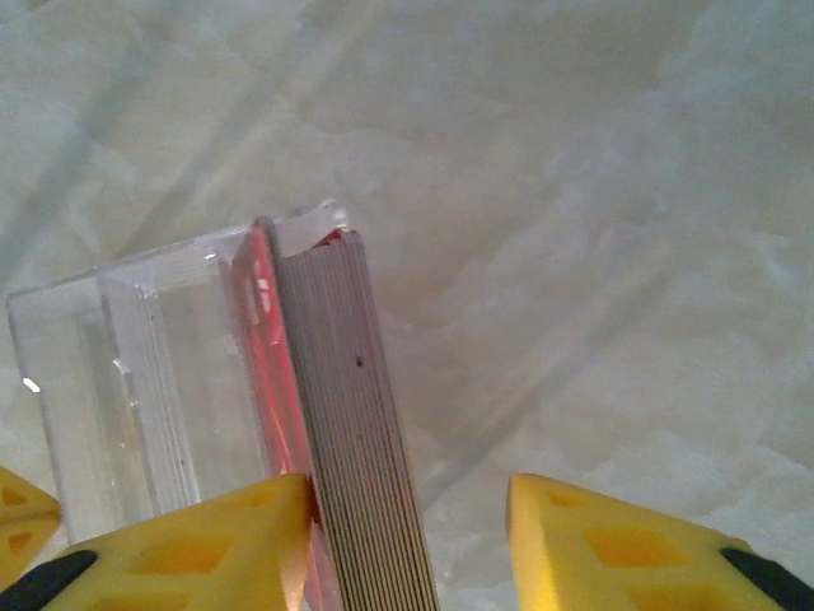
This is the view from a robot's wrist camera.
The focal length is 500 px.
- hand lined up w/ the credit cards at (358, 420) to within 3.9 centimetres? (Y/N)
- Y
